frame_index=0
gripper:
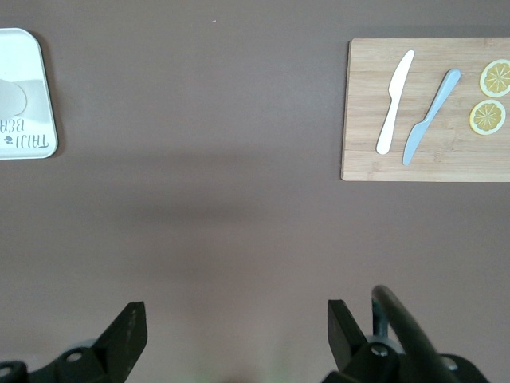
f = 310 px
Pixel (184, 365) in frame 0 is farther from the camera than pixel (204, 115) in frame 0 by 12.1 centimetres.
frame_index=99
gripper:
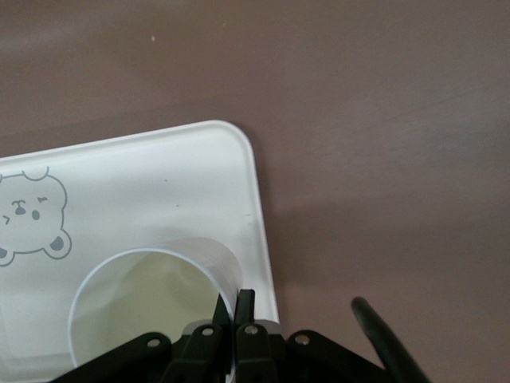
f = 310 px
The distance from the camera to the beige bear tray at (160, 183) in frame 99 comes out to 28.1 centimetres.
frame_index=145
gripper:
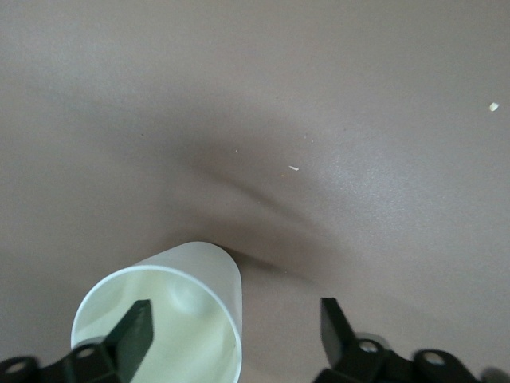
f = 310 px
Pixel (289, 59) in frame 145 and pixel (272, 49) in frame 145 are 1.2 centimetres apart.
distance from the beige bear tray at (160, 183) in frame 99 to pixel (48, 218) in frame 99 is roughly 12.0 centimetres
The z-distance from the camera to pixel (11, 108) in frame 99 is 29.3 centimetres.
